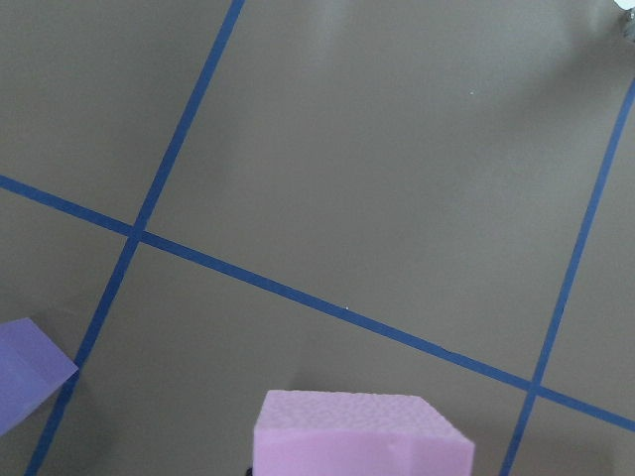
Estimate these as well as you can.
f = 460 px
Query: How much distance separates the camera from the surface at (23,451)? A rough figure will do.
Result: About 15 inches.
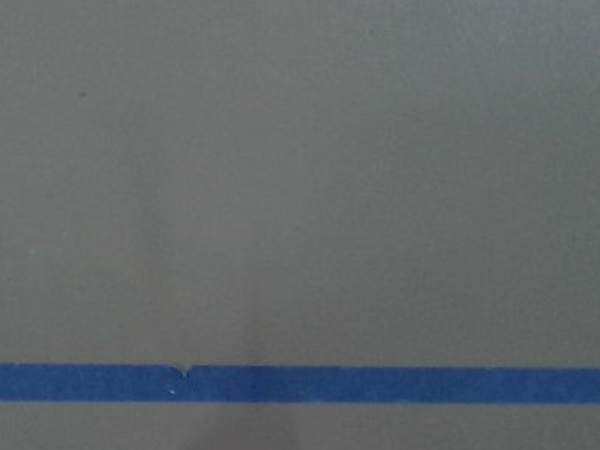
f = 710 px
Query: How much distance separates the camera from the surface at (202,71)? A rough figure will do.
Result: About 8 inches.
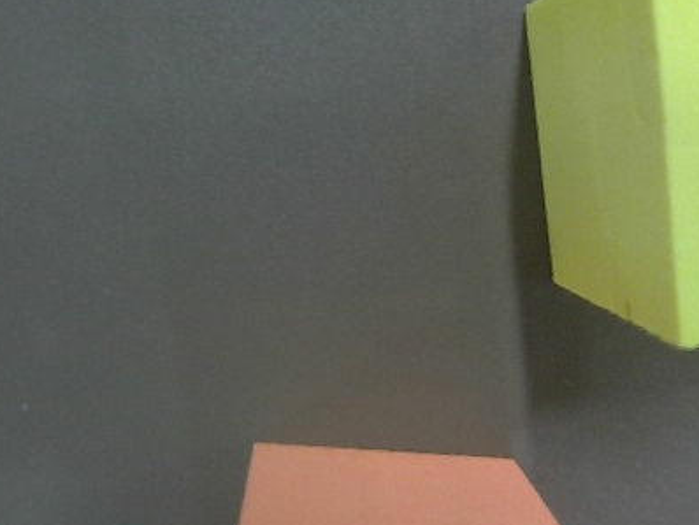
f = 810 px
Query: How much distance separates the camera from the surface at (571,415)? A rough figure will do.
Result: About 8 inches.
